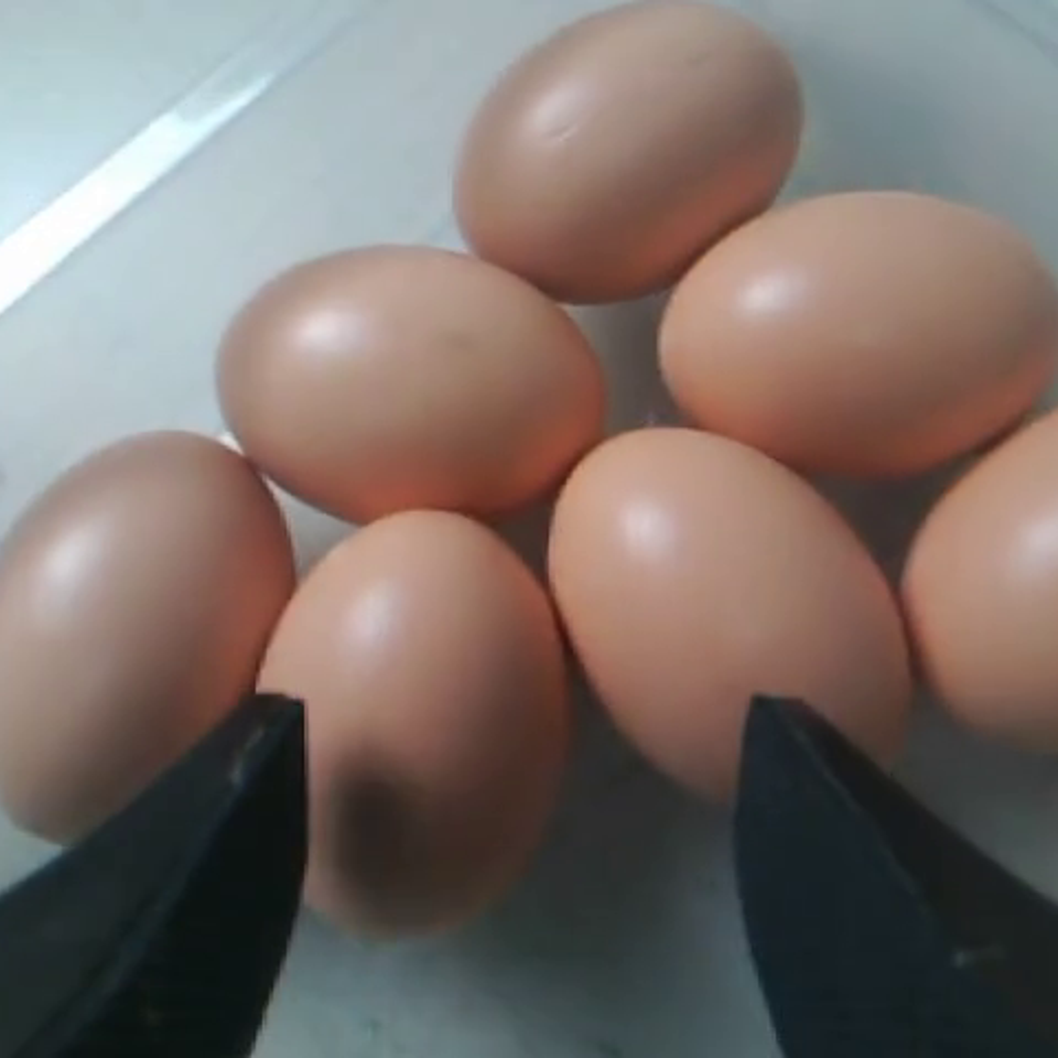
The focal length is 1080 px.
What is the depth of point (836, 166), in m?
0.212
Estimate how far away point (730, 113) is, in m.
0.161
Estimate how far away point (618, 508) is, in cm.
14.2
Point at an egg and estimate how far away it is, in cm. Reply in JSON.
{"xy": [642, 131], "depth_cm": 15.9}
